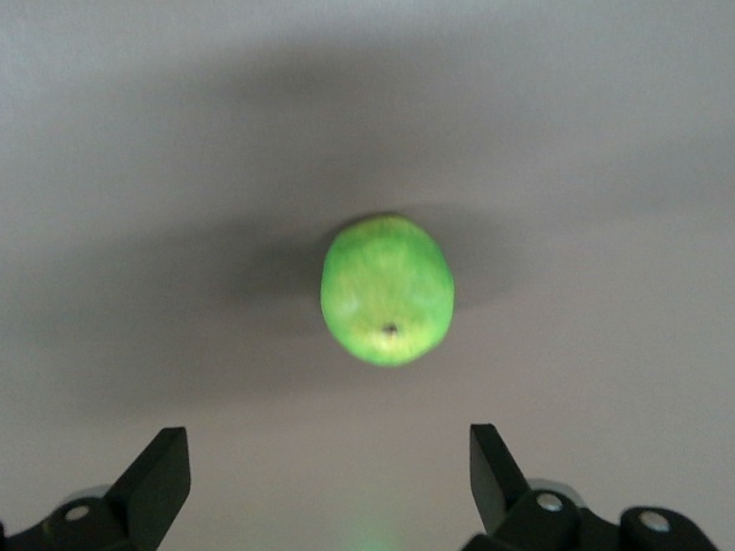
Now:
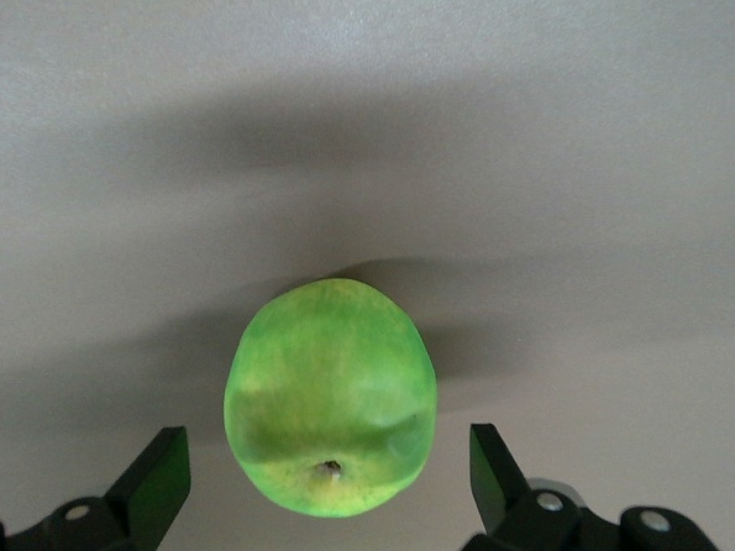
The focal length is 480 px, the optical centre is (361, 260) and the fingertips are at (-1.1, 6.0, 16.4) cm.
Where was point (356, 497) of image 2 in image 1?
[406, 349]
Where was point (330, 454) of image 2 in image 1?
[391, 320]
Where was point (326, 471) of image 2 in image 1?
[388, 333]
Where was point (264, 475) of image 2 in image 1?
[350, 332]
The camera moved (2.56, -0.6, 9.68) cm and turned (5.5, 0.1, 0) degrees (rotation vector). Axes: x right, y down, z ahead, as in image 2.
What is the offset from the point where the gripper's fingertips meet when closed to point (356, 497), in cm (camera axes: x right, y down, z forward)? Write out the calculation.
In image 1: (406, 349)
Lens distortion: small
With the camera's turn undone = (406, 349) rotated by (-5.5, -0.1, 0) degrees = (406, 398)
Shift in y = 398 - 497 = -99 px
Pixels from centre = 398 - 260 = 138 px
Depth = (focal length × move down - pixels from centre × move ahead) / shift = (480 × (-0.6) - 138 × 9.68) / (-99) = (-288 - 1335.84) / (-99) = -1623.84 / (-99) = 16.4 cm
Right of the camera = (x - centre x) × depth / focal length = (356 - 361) × 16.4 / 480 = -0.2 cm
Down from the camera = (y - centre y) × depth / focal length = (497 - 260) × 16.4 / 480 = 8.1 cm
Offset = (right, down, depth) - fingertips = (-0.2, 8.1, 16.4) - (-1.1, 6.0, 16.4) = (0.9, 2.1, 0.0) cm
Between the fingers? no
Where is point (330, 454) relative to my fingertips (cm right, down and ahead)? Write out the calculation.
In image 1: (391, 320)
Lens distortion: small
With the camera's turn undone = (391, 320) rotated by (-5.5, -0.1, 0) degrees = (391, 368)
Shift in y = 368 - 454 = -86 px
Pixels from centre = 368 - 260 = 108 px
Depth = (focal length × move down - pixels from centre × move ahead) / shift = (480 × (-0.6) - 108 × 9.68) / (-86) = (-288 - 1045.44) / (-86) = -1333.44 / (-86) = 15.5 cm
Right of the camera = (x - centre x) × depth / focal length = (330 - 361) × 15.5 / 480 = -1.0 cm
Down from the camera = (y - centre y) × depth / focal length = (454 - 260) × 15.5 / 480 = 6.3 cm
Offset = (right, down, depth) - fingertips = (-1.0, 6.3, 15.5) - (-1.1, 6.0, 16.4) = (0.1, 0.3, -0.9) cm
Between the fingers? yes
